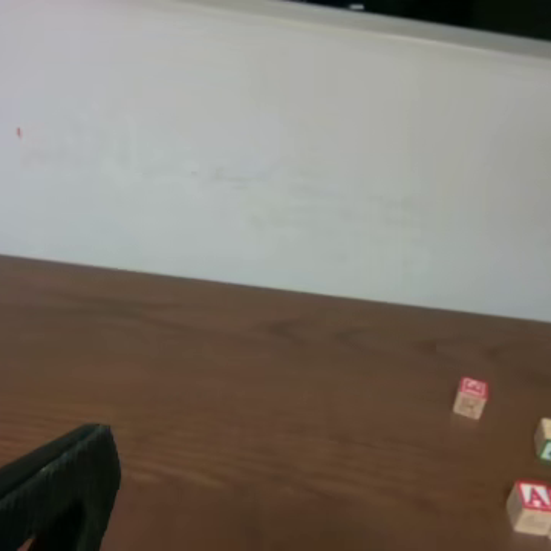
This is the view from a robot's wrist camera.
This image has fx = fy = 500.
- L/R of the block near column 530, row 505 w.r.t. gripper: right
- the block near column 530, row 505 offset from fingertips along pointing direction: 21.9 cm
